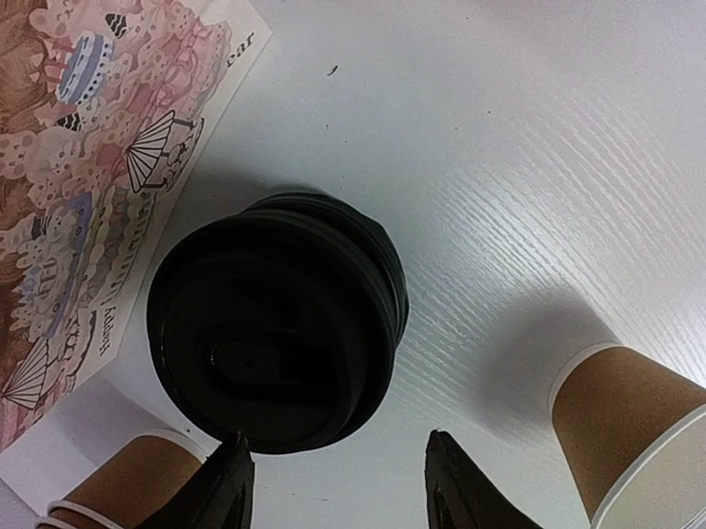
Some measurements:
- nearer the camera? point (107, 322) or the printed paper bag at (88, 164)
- The printed paper bag at (88, 164)
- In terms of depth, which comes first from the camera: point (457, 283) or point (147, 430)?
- Point (457, 283)
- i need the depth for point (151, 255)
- ~180 millimetres
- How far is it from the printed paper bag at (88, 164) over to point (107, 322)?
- ~103 millimetres
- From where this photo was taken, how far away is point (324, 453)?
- ~202 millimetres
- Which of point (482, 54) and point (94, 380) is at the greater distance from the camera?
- Point (94, 380)
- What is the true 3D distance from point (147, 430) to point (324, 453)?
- ~123 millimetres
